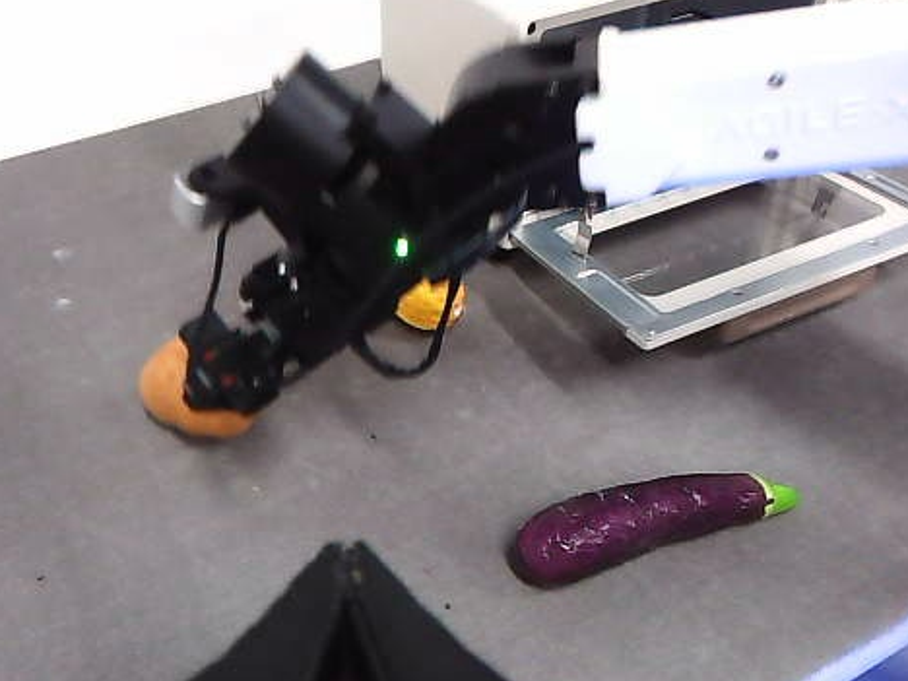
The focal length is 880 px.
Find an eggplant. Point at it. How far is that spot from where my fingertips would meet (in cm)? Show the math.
Where the fingertips would meet: at (351, 604), depth ≈ 12.3 cm
Eggplant: at (590, 532), depth ≈ 46.2 cm
Ahead = object depth - fingertip depth = 46.2 - 12.3 = 33.9 cm
Right of the fingertips ≈ 12.8 cm
Down from the fingertips ≈ 4.3 cm
Total distance = sqrt(ahead^2 + right^2 + down^2) = sqrt(33.9^2 + 12.8^2 + 4.3^2) = 36.5 cm
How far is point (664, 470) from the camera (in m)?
0.534
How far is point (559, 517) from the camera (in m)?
0.469
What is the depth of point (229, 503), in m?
0.534
